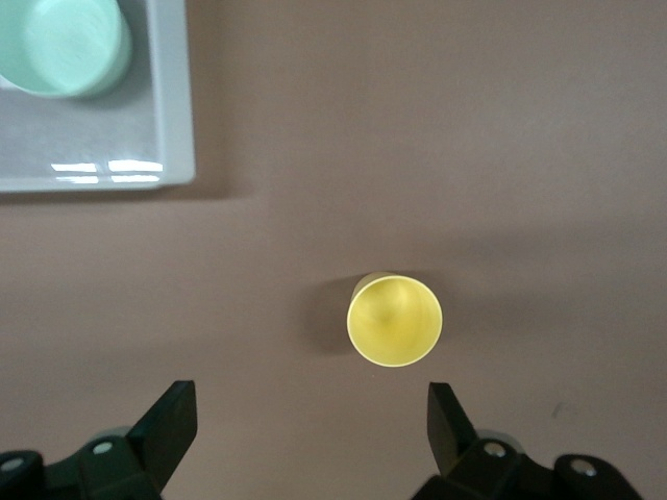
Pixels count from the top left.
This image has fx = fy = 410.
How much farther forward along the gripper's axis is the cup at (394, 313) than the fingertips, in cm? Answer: 23.2 cm.
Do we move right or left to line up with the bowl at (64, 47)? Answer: Left.
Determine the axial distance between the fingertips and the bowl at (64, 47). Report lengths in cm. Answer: 22.2 cm.
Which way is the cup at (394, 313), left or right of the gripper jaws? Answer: Right.
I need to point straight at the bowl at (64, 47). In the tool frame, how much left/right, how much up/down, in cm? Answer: Left 23.9 cm, then up 23.3 cm.
